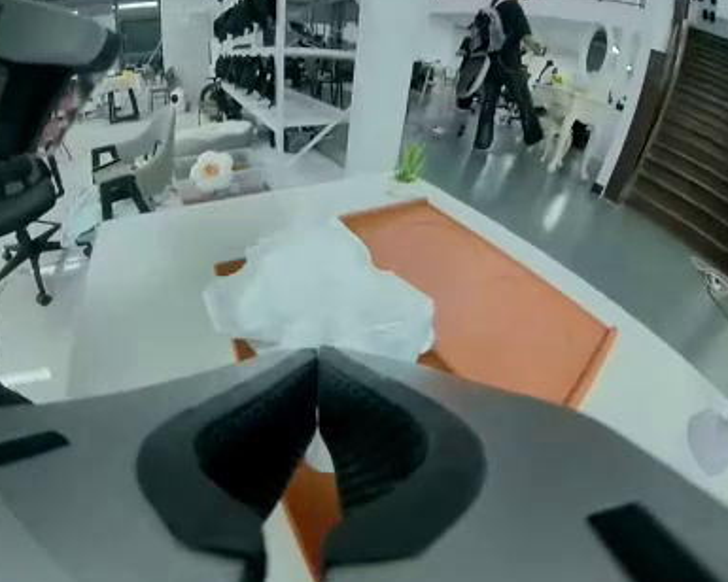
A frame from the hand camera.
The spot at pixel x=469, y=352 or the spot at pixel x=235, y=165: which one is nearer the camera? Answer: The spot at pixel x=469, y=352 is nearer the lens.
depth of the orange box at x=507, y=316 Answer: About 22.5 centimetres from the camera.
